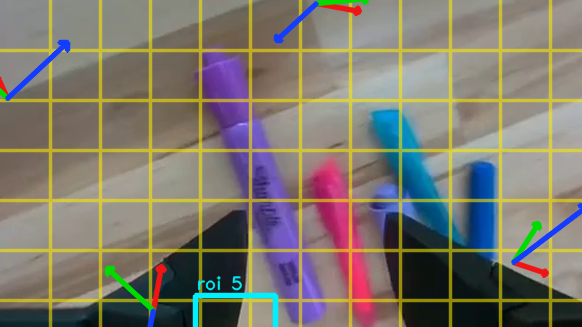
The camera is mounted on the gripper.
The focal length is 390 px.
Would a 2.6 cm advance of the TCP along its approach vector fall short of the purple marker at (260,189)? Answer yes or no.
Yes.
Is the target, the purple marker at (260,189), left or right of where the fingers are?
Left.
